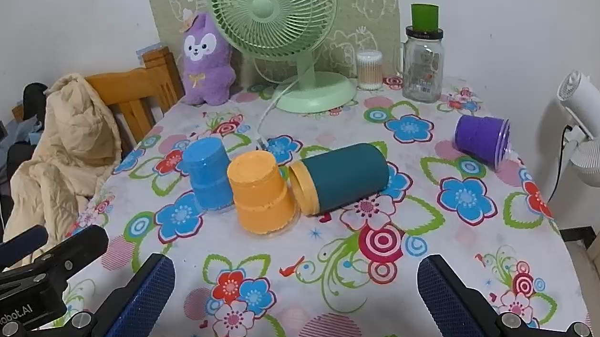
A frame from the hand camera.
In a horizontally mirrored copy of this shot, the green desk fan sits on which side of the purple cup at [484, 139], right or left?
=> right
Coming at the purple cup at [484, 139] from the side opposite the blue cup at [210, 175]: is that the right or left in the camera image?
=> right
